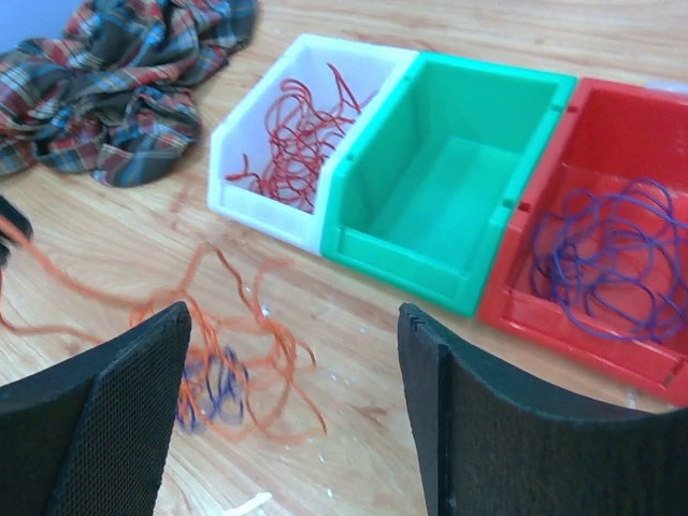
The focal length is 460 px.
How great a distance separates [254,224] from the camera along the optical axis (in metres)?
0.380

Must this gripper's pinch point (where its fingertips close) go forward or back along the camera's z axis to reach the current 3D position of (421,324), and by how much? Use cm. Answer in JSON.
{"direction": "back", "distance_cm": 2.5}

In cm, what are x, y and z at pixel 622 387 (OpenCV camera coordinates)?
(17.1, 7.9, 29.4)

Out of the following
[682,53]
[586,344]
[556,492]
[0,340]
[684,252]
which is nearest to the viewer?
[556,492]

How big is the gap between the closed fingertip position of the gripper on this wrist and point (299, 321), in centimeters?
21.3

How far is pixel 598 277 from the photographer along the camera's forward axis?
330 millimetres

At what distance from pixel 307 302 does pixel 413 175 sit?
0.480 ft

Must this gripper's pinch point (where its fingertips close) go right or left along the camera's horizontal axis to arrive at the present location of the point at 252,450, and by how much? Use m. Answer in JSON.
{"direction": "left", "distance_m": 0.047}

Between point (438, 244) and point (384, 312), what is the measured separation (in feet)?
0.231

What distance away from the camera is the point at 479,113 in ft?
1.275

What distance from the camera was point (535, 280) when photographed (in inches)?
13.24

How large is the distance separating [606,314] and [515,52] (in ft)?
0.962

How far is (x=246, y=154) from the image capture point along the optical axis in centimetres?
40.4

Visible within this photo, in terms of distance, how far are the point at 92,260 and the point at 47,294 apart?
0.052 meters

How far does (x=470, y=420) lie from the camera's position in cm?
8.3

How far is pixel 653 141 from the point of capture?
0.333 m

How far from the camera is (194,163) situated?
48.1 cm

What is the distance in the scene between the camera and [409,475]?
28.8cm

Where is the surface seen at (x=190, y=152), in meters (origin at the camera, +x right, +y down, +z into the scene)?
(-0.167, -0.115, 0.492)

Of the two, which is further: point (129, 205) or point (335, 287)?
point (129, 205)

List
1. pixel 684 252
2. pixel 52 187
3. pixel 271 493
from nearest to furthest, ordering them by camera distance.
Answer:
pixel 271 493 → pixel 684 252 → pixel 52 187

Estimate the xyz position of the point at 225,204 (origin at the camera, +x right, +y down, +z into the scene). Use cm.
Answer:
(-10.3, -4.6, 39.3)

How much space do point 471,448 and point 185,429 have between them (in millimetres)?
297

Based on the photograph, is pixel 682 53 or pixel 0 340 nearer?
pixel 0 340

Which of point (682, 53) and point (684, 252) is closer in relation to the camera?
point (684, 252)

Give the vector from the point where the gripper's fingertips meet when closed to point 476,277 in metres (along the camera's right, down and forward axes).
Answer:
(0.099, -0.006, 0.147)

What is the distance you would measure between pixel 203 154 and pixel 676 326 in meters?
0.429
